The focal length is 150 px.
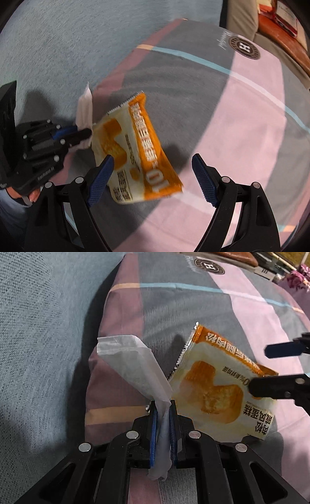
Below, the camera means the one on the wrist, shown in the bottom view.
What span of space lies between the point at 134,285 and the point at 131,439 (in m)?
0.231

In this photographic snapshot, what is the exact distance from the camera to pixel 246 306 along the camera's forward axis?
9.04 inches

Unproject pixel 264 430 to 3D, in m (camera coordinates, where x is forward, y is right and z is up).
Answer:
(0.123, 0.114, -0.057)

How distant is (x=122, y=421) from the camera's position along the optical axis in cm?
13.5

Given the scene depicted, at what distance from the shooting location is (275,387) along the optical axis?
0.302 feet

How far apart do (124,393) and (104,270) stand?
0.277 m

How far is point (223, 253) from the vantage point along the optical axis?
2.278 ft

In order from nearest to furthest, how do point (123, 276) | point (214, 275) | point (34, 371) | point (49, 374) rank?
point (34, 371), point (49, 374), point (123, 276), point (214, 275)

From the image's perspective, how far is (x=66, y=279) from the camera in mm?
138

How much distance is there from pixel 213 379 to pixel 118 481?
0.403ft

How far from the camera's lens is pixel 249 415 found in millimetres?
130

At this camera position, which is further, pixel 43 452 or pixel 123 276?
pixel 123 276

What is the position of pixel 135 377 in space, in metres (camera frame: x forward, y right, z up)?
(0.115, -0.015, 0.000)

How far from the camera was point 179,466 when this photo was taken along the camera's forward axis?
0.217 ft

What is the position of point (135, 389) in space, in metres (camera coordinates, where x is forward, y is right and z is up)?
(0.148, -0.019, -0.012)

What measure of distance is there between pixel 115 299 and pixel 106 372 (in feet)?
0.391

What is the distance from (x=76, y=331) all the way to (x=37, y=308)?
9.6 cm

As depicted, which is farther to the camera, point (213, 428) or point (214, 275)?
point (214, 275)

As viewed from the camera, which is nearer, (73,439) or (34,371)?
(34,371)

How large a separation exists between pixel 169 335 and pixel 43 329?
142mm

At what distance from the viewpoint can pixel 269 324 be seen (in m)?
0.219

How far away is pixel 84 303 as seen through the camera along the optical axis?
22.9 cm

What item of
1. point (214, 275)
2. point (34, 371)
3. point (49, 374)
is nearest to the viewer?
point (34, 371)
